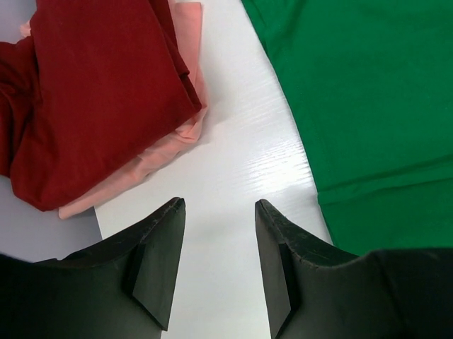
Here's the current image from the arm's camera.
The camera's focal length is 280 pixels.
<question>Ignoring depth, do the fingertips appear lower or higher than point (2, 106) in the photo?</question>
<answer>lower</answer>
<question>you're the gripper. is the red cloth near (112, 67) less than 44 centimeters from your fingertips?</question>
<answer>yes</answer>
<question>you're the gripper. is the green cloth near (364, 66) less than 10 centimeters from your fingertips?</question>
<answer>no</answer>
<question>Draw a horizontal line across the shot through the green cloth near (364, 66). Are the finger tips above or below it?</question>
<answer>below</answer>
